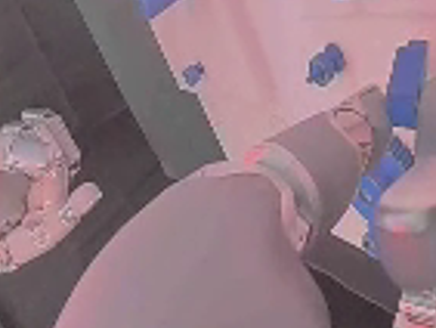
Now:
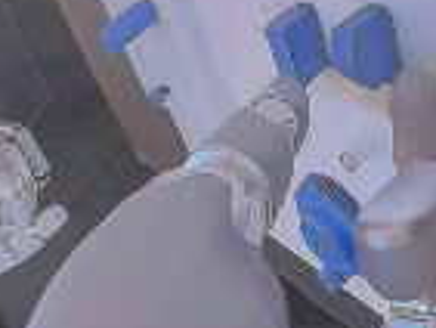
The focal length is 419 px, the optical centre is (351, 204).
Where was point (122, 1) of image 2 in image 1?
out of view
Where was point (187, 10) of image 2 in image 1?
out of view
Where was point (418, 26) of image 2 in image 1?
out of view
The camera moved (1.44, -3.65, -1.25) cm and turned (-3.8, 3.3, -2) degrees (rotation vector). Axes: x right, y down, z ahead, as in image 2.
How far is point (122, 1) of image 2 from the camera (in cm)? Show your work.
Same point in image 1: out of view, so can't triangulate
Estimated depth ≈ 27.9 cm
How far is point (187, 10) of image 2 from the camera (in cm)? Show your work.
Same point in image 1: out of view, so can't triangulate
Estimated depth ≈ 23.1 cm
